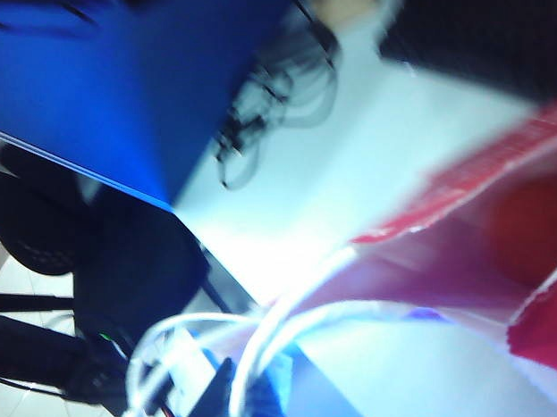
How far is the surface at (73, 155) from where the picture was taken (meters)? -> about 0.581m
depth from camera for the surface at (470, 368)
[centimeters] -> about 36.3cm
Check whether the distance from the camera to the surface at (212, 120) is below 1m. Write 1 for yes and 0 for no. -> 1
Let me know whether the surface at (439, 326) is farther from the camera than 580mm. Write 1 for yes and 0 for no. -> 0
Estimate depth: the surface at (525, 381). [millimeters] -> about 335mm
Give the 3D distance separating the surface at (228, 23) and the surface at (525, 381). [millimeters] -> about 595mm
